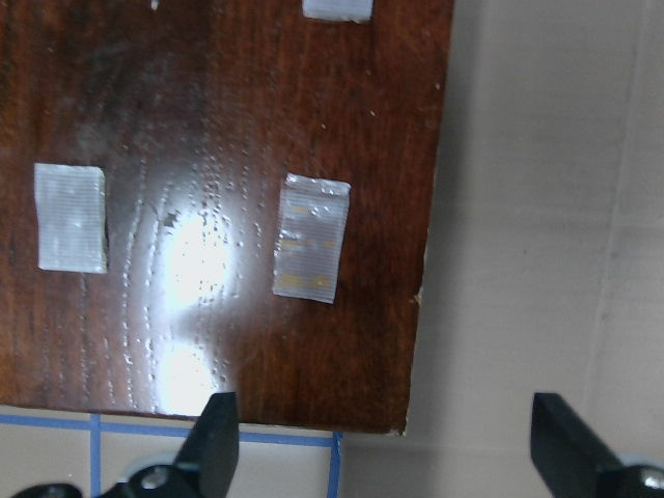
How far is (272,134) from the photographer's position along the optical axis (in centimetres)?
23.0

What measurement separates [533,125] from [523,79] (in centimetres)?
4.0

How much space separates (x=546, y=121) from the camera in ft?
1.39

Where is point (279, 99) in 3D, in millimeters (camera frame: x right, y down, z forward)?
(-26, -72, 228)

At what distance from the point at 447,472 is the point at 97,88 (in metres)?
0.44

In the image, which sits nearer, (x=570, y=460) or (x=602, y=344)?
(x=570, y=460)

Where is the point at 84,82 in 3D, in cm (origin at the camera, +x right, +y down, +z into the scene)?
(-11.8, -7.9, 22.6)

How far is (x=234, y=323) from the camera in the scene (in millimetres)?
242

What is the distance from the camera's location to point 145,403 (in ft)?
0.81

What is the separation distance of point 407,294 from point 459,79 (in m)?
0.26

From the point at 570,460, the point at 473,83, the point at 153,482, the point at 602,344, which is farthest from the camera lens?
the point at 602,344

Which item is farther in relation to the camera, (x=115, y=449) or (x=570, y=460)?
(x=115, y=449)

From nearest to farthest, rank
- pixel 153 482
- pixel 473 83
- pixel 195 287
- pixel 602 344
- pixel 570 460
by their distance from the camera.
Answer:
pixel 153 482 < pixel 570 460 < pixel 195 287 < pixel 473 83 < pixel 602 344

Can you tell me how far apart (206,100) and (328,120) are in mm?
58

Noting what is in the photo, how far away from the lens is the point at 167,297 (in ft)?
0.79

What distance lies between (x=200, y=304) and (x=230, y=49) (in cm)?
12.4

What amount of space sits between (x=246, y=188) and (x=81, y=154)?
80mm

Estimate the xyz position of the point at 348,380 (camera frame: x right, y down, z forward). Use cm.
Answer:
(0.7, 6.6, 24.7)

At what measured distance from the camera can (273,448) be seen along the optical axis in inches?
18.50

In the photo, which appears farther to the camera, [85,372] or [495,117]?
[495,117]

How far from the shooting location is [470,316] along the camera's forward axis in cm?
45.0

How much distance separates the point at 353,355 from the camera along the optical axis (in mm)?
245

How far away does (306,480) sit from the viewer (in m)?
0.47
